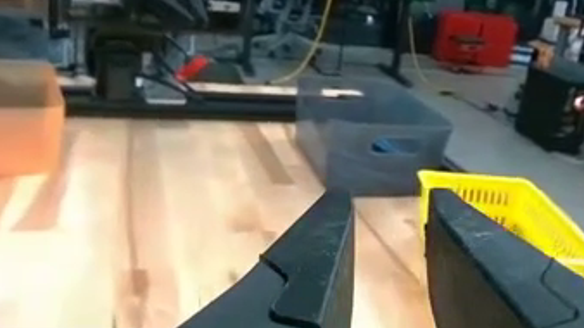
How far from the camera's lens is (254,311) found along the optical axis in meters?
0.06

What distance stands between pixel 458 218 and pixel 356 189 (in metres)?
0.50

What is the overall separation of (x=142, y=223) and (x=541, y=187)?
2.77 meters

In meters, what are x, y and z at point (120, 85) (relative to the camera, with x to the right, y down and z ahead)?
(-0.207, -0.097, 0.703)

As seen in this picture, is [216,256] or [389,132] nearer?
[216,256]

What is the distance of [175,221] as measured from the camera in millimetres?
467

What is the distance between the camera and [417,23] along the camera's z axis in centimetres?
466.9

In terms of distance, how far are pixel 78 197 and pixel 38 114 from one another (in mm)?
111

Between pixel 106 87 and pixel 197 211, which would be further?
pixel 106 87

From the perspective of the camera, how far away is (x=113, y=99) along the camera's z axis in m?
0.69

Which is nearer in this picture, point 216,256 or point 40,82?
point 216,256

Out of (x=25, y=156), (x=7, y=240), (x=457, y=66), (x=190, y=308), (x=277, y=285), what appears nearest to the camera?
(x=277, y=285)

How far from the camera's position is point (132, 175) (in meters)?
0.53

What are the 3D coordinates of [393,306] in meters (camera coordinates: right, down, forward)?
(0.072, 0.100, 0.399)

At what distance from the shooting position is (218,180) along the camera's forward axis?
545 mm

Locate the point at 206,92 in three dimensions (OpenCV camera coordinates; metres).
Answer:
(-0.111, -0.096, 0.754)

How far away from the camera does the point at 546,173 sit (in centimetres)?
303.0

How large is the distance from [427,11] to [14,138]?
14.849ft

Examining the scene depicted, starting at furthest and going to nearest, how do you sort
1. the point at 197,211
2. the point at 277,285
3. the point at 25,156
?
the point at 25,156
the point at 197,211
the point at 277,285

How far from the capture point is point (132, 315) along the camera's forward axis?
362 mm

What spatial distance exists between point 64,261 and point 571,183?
9.994 ft

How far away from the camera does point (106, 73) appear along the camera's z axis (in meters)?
0.70

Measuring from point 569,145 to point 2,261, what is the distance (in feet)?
12.18
